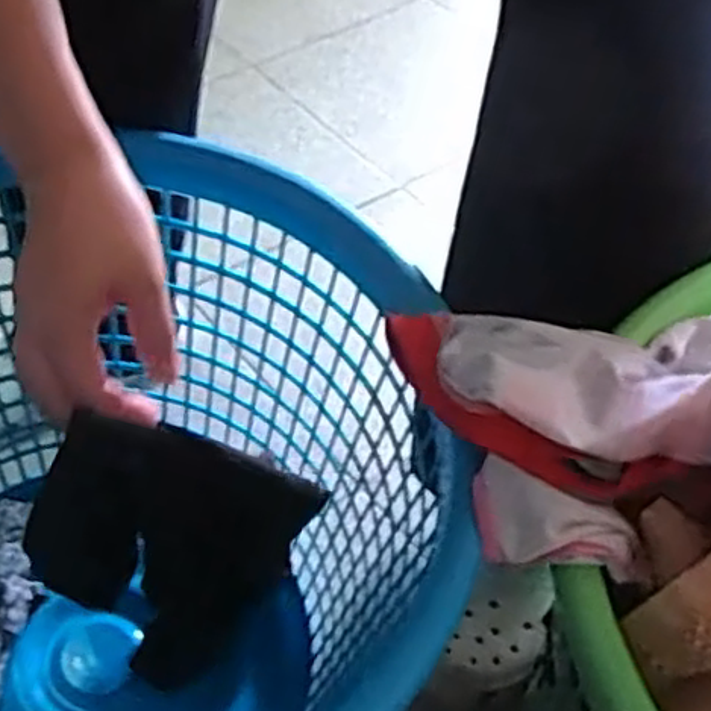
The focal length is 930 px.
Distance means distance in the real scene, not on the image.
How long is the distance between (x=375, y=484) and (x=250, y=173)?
0.208 m

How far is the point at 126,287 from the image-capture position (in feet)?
1.456

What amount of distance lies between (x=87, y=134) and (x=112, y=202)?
3.3 centimetres

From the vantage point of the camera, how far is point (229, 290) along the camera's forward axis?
25.50 inches

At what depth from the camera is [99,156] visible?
1.431ft

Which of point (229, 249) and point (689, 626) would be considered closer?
point (689, 626)

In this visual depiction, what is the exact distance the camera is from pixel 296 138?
1.190m

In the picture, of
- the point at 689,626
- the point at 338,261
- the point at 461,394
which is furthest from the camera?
the point at 338,261

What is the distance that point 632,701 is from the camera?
39.6 centimetres

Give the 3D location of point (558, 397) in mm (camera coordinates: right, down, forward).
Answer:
(87, 20, 423)

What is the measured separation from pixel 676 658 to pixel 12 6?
1.314 feet

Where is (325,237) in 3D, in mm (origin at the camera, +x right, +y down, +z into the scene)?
(-19, -70, 568)

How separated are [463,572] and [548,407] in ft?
0.271

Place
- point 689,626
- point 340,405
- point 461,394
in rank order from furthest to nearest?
point 340,405 > point 461,394 > point 689,626

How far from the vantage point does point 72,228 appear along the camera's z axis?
0.437 metres

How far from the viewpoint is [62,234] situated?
0.437 m

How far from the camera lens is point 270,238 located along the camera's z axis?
2.001 feet

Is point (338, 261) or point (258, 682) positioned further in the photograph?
point (258, 682)

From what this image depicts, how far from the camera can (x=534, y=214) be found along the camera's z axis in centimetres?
54.2

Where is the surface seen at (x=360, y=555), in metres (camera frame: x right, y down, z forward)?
(0.003, 0.132, 0.608)

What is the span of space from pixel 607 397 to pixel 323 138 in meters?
0.811

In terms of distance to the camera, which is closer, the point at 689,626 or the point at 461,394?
the point at 689,626

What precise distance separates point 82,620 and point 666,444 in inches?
18.78
